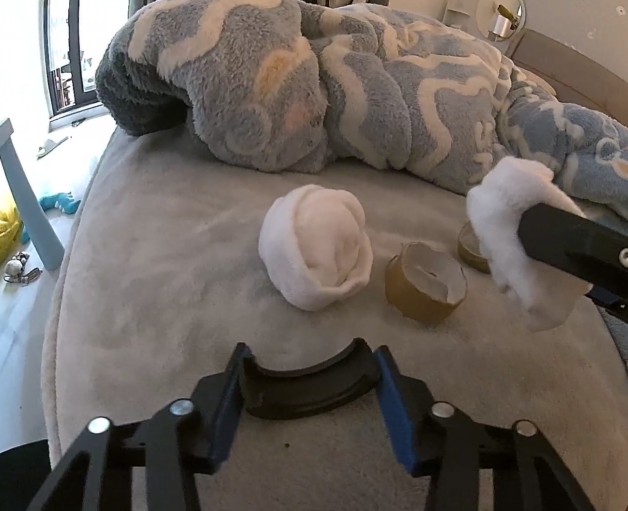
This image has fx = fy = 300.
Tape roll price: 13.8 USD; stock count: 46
How far is the spot at 267,381 from me, looking through this camera, in inches? Round it.
4 inches.
Could you estimate how far the spot at 176,239 is from the camera, in inches? Round it.
6 inches.
Does the fluffy blue blanket at pixel 315,74 sit beyond the 6 inches mark from the camera? True or false?
True.
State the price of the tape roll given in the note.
13.8 USD
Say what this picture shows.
A black gripper reaches over a bed with rolled white fabric and rolls of tape on it, in front of a bunched-up fluffy blanket.
Estimate depth: the spot at 529,409. I need it in inches. Round it.
5 inches.
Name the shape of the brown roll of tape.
A ring, like a short hollow cylinder
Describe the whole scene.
A soft grey bed cover fills most of the view, with a rolled-up white cloth item and brown tape rolls lying on it, and another white bundle held by a black arm at the right. A fluffy blue-grey blanket with cream wavy lines is heaped at the back. Black gripper jaws are at the bottom, and a bright floor with a few scattered items is visible at the left.
